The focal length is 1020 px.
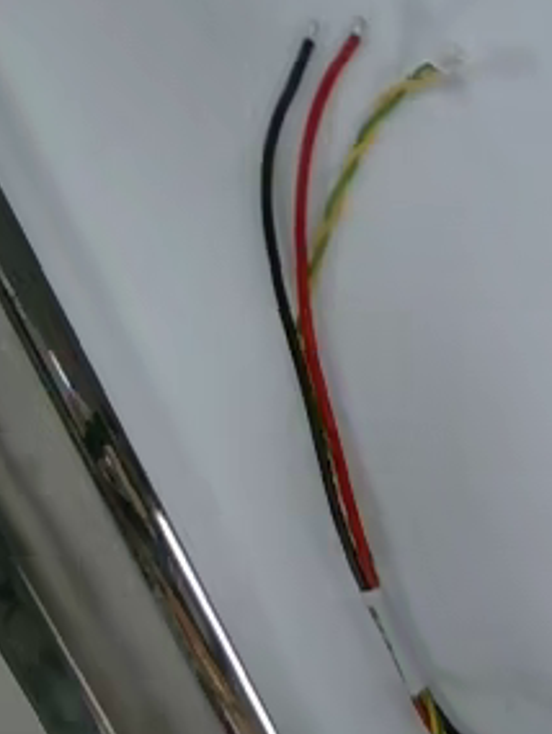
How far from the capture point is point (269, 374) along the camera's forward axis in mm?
178

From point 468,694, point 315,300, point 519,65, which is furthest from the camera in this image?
point 468,694

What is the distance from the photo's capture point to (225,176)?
167mm

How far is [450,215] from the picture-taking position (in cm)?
16.2

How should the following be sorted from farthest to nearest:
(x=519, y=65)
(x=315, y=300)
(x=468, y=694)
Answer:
1. (x=468, y=694)
2. (x=315, y=300)
3. (x=519, y=65)

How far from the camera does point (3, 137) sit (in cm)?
17.2

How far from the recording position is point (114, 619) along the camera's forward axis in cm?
18.4

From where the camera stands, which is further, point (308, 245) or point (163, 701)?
point (163, 701)

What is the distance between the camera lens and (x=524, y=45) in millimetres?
150

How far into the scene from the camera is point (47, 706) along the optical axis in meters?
0.177

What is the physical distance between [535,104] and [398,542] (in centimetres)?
8.1

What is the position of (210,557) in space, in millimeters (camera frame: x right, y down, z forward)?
(-12, 35, 194)

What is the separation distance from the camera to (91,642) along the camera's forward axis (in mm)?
180

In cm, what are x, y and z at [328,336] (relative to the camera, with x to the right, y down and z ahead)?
(0.9, -0.5, 17.3)

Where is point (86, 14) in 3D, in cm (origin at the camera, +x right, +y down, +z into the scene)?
(-3.0, -5.7, 16.2)

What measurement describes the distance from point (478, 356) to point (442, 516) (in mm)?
31

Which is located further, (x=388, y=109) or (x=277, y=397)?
(x=277, y=397)

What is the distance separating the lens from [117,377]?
0.184 m

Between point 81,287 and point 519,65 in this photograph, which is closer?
point 519,65

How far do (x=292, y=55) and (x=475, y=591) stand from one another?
0.100 metres

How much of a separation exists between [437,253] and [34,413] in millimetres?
74

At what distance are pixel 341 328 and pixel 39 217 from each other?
55mm
